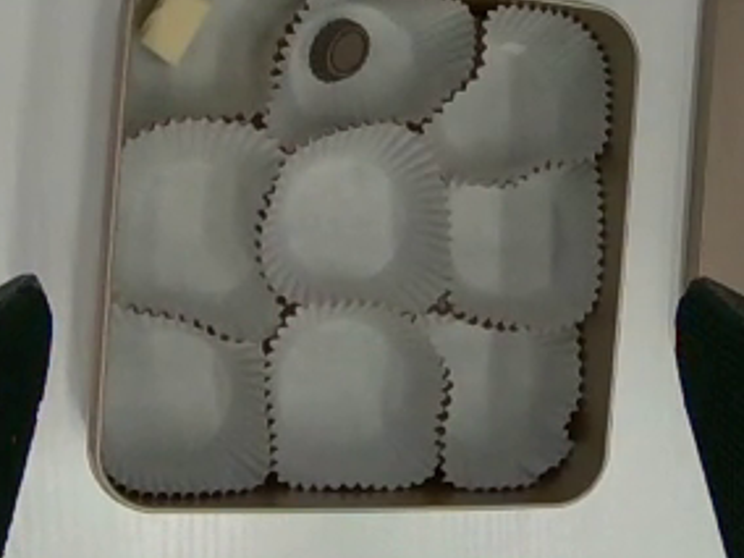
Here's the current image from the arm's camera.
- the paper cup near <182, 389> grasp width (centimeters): 5.8
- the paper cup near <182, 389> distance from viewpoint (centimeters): 36.6
